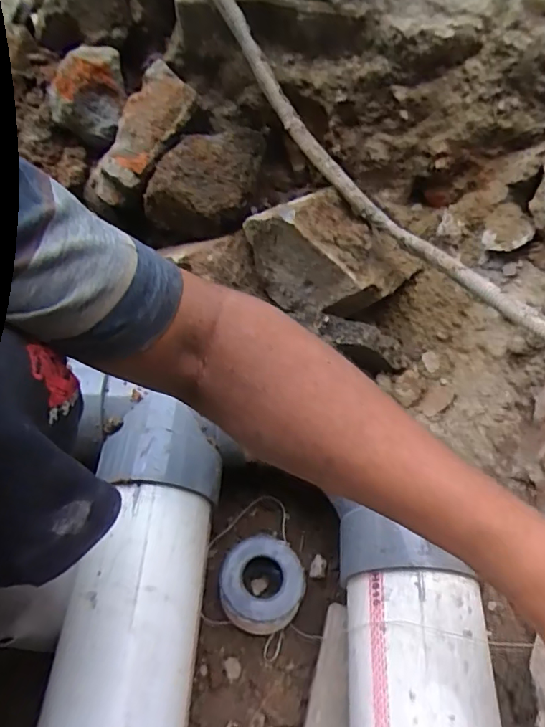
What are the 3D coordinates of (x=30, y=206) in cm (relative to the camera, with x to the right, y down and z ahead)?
(-11.2, -7.2, 24.3)

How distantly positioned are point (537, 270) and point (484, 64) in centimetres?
23.0

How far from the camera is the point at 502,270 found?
0.63 metres

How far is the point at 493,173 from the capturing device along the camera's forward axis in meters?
0.61

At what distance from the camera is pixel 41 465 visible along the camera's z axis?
9.43 inches

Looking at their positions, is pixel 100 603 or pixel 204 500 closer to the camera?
pixel 100 603

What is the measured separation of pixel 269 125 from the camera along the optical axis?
2.185 feet

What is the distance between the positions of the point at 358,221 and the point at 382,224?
0.097 ft

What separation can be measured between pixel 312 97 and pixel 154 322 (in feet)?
1.53

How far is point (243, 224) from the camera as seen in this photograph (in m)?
0.63

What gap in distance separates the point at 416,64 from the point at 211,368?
0.45 m

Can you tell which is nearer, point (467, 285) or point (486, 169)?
point (467, 285)

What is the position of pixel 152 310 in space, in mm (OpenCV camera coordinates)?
(-63, -28, 276)

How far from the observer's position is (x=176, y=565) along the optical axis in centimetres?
44.6

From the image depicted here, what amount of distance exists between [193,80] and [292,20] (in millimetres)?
156

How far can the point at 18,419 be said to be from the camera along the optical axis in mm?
227

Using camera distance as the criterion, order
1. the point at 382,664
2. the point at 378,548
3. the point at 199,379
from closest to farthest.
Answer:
the point at 199,379 < the point at 382,664 < the point at 378,548

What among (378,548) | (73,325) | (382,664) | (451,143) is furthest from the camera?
(451,143)

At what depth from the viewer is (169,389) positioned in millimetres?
339

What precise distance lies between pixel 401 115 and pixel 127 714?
63.4 centimetres

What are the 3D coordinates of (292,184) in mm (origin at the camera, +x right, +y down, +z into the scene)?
(29, -251, 735)

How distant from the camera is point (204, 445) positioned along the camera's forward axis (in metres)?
0.52

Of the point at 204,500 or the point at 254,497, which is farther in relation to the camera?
the point at 254,497
